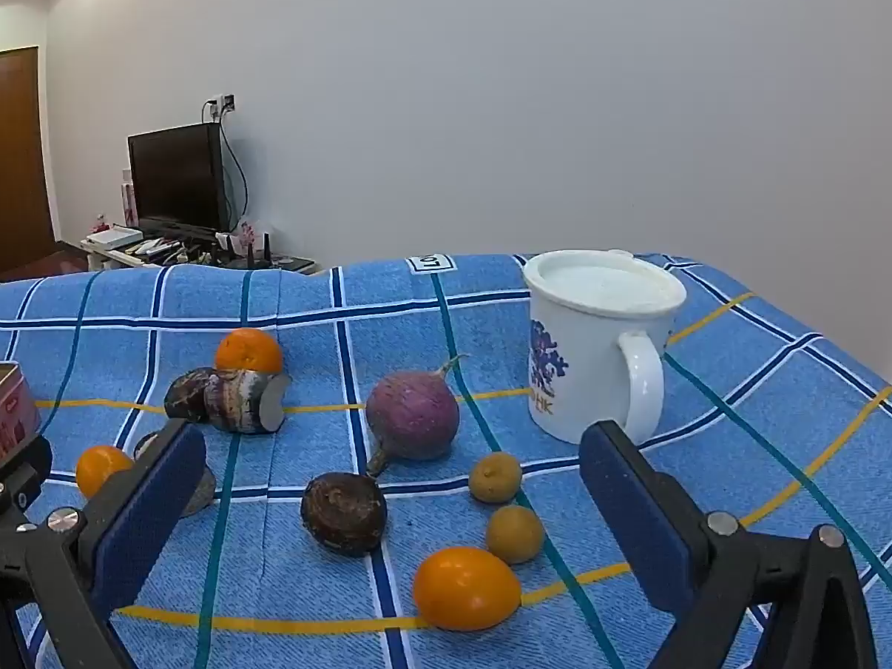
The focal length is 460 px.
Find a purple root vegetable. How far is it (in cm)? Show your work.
Position in the image: (412, 411)
Edge pixels: (366, 418), (458, 414)
Apparent size = sqrt((458 - 366)^2 + (418 - 414)^2) = 92 px
Physical size: about 4.9 cm
Depth = focal length * physical size / apparent size = 460 * 4.9 / 92 = 24.5 cm
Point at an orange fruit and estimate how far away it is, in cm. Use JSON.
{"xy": [465, 589], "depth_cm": 14.1}
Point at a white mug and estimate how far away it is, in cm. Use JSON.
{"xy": [600, 308], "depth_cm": 20.9}
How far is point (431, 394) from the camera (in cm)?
23.1
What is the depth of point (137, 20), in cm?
190.7
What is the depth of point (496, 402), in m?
0.298
